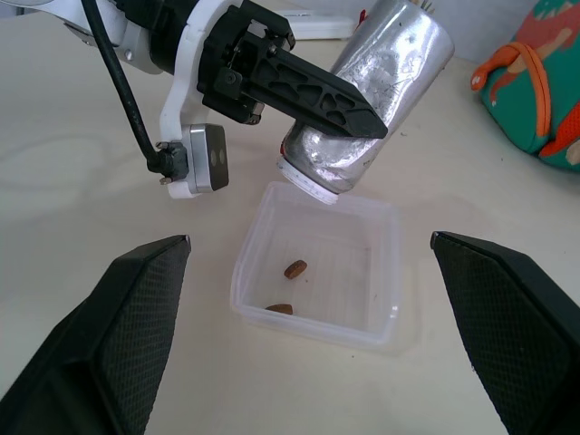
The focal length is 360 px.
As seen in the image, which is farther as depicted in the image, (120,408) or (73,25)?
(73,25)

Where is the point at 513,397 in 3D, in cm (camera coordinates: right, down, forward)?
(4.3, 3.5, 6.8)

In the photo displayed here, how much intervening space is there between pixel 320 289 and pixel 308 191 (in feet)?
0.29

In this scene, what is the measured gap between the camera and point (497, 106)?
18.28 inches

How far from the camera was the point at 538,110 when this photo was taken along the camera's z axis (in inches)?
15.81

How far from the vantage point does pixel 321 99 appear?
0.18 metres

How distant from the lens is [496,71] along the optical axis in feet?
1.62

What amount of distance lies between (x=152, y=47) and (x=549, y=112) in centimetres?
41.4

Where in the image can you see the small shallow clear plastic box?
(317,267)

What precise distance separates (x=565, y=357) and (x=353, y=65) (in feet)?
0.56

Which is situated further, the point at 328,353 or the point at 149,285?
the point at 328,353

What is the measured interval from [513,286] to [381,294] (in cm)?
20.4

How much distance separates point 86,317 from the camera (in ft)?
0.20

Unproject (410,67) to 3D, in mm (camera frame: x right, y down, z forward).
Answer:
(66, -76, 190)

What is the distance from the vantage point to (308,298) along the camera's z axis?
0.852 feet

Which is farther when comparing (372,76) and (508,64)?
(508,64)

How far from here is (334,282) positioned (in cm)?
27.3

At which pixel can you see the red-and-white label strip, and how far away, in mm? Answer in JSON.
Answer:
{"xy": [367, 95], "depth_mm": 195}

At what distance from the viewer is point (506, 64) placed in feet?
1.57
